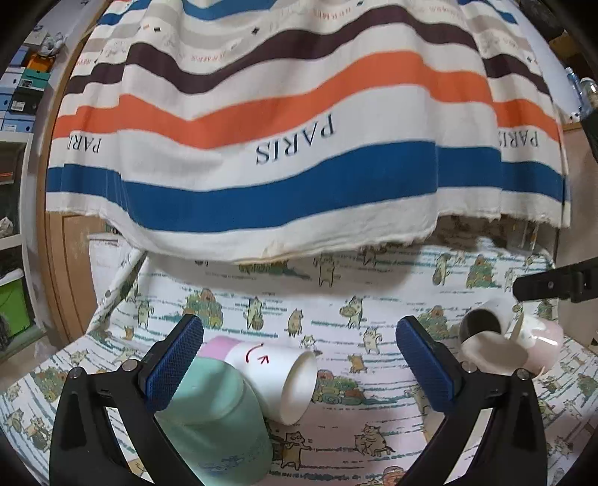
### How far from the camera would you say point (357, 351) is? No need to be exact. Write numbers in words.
Thirty-one centimetres

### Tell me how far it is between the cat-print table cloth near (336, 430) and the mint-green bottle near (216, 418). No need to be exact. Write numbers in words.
Fourteen centimetres

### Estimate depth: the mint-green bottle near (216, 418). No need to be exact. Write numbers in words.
Ten centimetres

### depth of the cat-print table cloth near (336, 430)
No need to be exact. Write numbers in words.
Seventeen centimetres

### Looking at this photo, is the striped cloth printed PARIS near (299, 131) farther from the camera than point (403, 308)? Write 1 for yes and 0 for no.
0

